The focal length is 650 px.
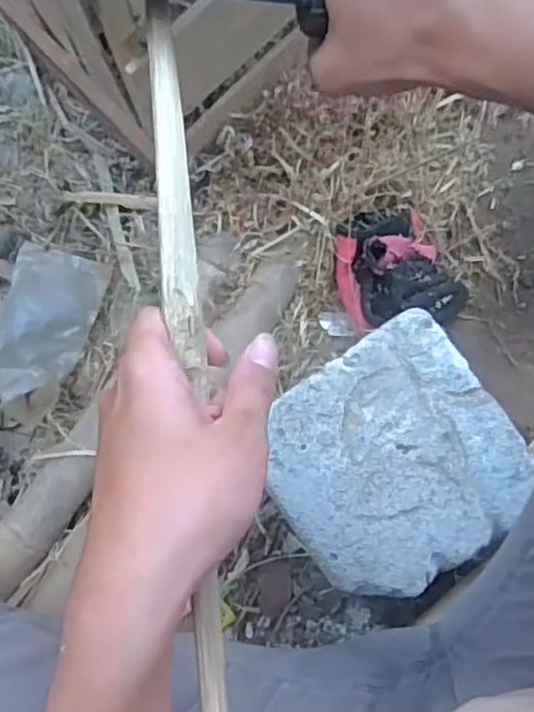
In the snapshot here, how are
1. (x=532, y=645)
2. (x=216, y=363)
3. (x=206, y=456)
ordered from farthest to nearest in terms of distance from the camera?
(x=532, y=645)
(x=216, y=363)
(x=206, y=456)

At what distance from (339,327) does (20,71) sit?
1.392 ft

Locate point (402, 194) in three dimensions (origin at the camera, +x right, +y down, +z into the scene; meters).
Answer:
(0.127, -0.148, 0.641)

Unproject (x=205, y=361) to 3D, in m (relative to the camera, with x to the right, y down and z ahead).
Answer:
(-0.027, 0.003, 0.292)

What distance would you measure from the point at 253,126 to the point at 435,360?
0.902 ft

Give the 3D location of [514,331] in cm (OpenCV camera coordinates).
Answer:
(23.8, -2.0, 64.3)

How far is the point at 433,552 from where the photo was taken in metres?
0.510

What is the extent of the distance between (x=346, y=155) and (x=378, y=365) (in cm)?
20.0

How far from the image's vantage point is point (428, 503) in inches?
20.43

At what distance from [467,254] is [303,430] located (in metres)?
0.257

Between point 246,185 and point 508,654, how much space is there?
1.482 feet

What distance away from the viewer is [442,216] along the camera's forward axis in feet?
2.157

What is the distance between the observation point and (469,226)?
0.659m

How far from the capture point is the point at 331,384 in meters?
0.541

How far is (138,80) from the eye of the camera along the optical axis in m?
0.630

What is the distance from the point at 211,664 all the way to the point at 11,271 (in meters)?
0.542

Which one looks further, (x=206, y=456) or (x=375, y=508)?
(x=375, y=508)

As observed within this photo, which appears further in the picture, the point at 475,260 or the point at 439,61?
the point at 475,260

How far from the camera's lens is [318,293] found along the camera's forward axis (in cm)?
63.4

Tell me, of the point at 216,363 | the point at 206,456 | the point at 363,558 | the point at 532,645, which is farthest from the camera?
the point at 363,558

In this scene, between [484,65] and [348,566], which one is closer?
[484,65]

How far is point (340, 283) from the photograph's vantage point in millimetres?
624

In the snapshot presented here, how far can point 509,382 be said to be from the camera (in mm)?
638
